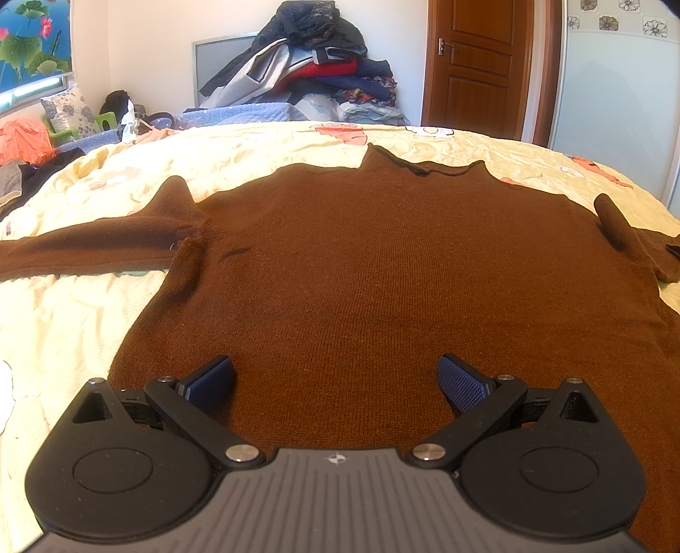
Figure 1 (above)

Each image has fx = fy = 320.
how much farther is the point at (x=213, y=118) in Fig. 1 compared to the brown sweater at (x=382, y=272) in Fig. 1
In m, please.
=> 0.609 metres
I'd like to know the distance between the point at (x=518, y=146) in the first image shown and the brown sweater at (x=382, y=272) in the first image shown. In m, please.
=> 0.574 metres
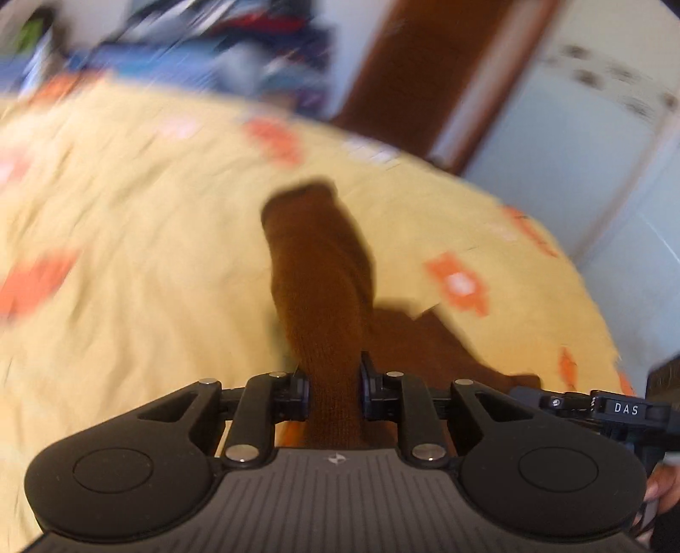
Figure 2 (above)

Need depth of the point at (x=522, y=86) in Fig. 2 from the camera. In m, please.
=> 1.043 metres
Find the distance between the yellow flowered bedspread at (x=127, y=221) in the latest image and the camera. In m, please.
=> 0.217 metres
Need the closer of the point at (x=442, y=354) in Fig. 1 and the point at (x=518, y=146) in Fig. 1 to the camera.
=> the point at (x=442, y=354) in Fig. 1
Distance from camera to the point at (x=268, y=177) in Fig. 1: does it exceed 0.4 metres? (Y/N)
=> N
